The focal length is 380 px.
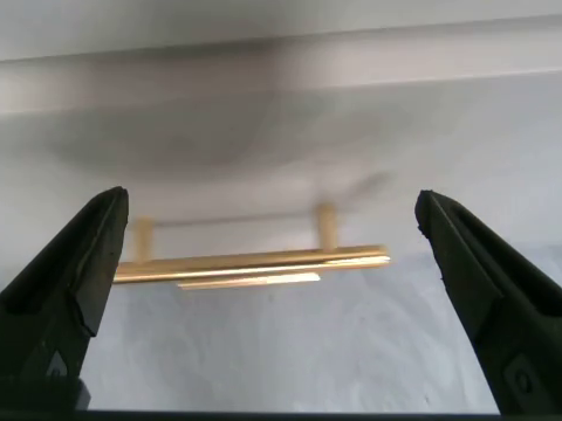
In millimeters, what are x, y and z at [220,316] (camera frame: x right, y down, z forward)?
(-93, 162, 577)

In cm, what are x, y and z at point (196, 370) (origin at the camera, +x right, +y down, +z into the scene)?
(-12.6, 23.8, 55.8)

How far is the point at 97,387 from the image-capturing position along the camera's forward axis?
53.9cm

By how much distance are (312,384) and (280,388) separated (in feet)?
0.152

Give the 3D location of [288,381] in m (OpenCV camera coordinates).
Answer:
(0.010, 0.251, 0.560)

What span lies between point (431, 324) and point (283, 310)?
219 mm

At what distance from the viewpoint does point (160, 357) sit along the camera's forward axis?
22.04 inches

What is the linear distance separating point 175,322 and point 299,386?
0.679ft

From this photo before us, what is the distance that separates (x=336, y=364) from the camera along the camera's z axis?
0.568m

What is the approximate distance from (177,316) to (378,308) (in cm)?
30.5

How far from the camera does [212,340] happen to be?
0.569m

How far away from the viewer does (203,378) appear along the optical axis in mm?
556

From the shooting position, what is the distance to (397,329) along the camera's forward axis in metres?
0.582

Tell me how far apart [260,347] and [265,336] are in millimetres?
18

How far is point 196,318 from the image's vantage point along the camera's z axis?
57.6 cm

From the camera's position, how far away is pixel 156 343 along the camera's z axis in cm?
56.4

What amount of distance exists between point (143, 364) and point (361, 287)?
34.9cm

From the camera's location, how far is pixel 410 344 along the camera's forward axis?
0.579m
